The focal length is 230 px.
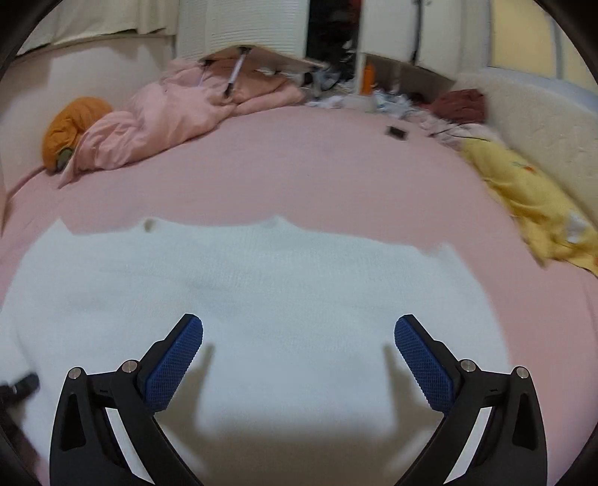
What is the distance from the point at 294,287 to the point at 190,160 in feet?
1.10

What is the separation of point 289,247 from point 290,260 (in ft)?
0.05

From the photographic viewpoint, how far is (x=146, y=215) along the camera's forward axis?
24.3 centimetres

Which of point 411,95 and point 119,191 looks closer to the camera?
point 119,191

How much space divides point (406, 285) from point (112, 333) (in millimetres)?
233

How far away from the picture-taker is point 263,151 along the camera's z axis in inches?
15.34

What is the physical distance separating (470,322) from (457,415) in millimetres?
139

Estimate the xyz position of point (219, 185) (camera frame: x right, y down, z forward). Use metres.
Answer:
(-0.107, -0.089, 0.295)

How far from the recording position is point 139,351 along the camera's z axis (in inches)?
4.68

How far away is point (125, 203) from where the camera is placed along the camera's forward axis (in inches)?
10.35

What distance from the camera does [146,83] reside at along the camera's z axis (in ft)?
1.45

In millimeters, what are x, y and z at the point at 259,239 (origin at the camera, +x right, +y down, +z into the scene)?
(-34, -10, 203)

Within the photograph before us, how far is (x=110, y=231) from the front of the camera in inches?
8.60

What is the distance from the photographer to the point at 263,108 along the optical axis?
0.72m

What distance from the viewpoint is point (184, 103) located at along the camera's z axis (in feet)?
1.46

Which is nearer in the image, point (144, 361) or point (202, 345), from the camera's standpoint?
point (144, 361)

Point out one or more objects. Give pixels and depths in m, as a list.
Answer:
- white sweater (262,299): 0.159 m
- bed (299,168): 0.340 m

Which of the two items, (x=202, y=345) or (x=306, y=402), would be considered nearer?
(x=306, y=402)
